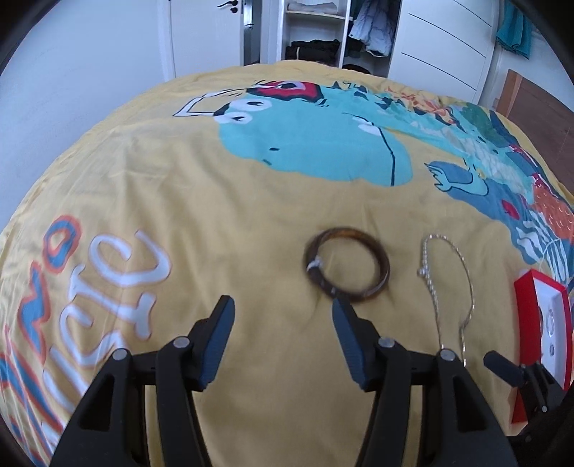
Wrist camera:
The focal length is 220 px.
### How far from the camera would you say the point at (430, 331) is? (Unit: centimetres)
15.2 centimetres

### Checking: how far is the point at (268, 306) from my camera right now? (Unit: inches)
6.4 inches

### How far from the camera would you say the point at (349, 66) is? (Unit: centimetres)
125.7 centimetres

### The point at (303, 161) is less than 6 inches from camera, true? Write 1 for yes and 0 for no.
0

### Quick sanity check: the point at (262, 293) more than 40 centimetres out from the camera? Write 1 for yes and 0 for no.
0

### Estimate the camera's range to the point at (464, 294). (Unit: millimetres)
172 millimetres

